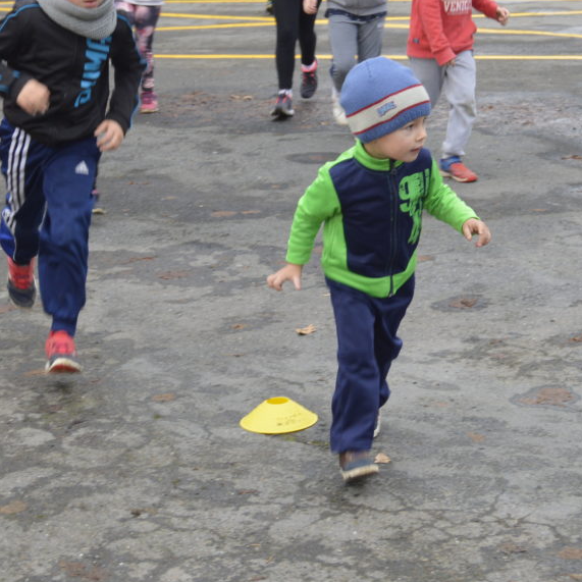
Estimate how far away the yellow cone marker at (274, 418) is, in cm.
478.1
